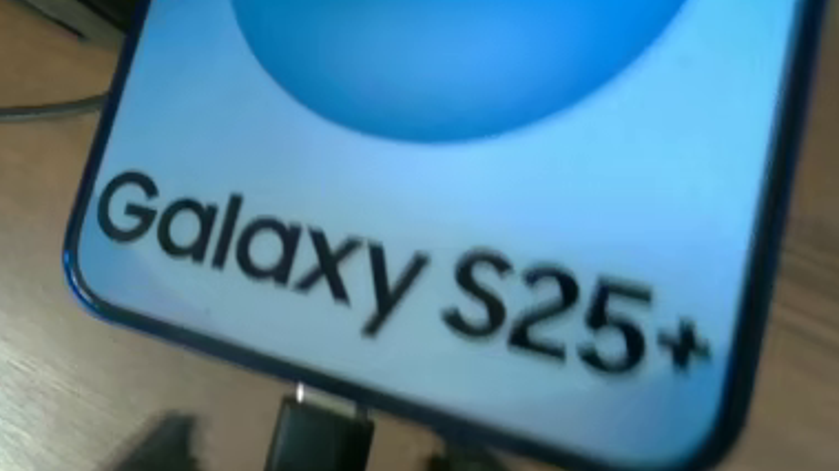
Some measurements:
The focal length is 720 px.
<question>Work out how far the gripper fingertips are from the charger near (315, 467).
(1) 34 mm
(2) 16 mm</question>
<answer>(2)</answer>
